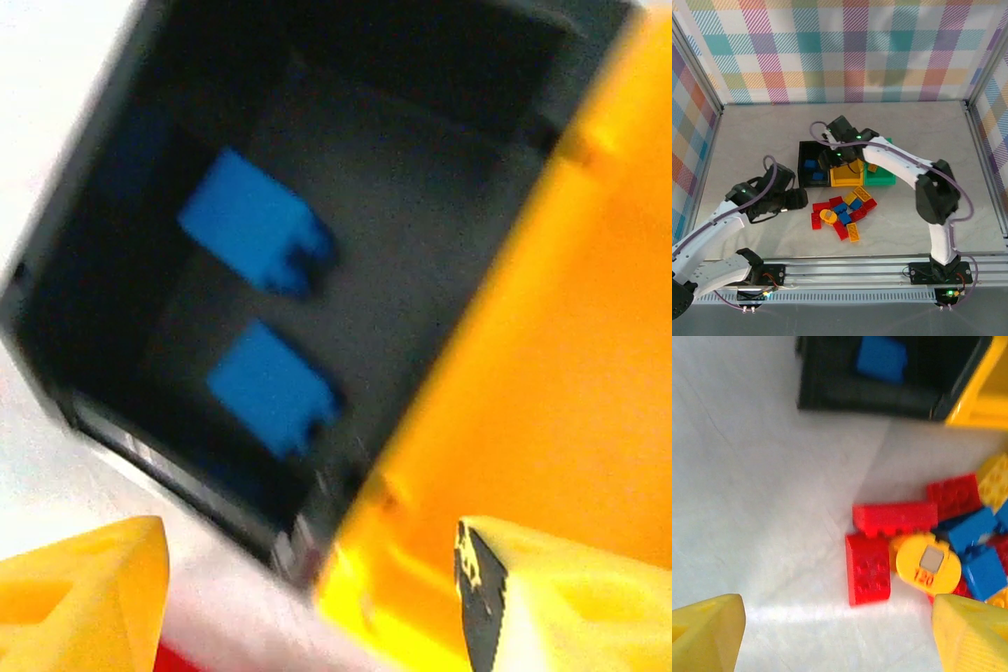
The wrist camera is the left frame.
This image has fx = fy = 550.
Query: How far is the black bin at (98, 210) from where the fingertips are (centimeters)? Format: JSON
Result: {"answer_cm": 12.4}
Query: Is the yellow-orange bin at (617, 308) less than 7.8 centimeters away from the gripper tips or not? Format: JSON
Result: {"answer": false}
